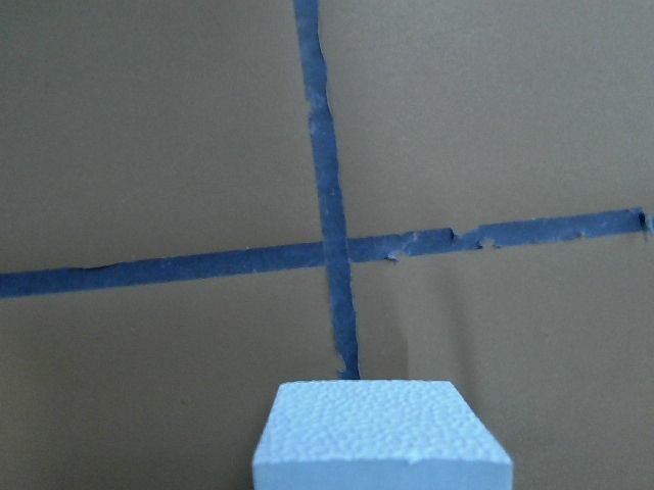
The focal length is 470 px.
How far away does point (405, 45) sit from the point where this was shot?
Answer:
19 centimeters.
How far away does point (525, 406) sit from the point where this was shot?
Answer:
19 centimeters.
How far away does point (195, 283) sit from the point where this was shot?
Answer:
19 centimeters.
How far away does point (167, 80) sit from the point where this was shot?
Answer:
19 centimeters.
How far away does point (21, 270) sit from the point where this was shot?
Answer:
19 centimeters.
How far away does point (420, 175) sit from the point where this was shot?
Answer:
19 centimeters.
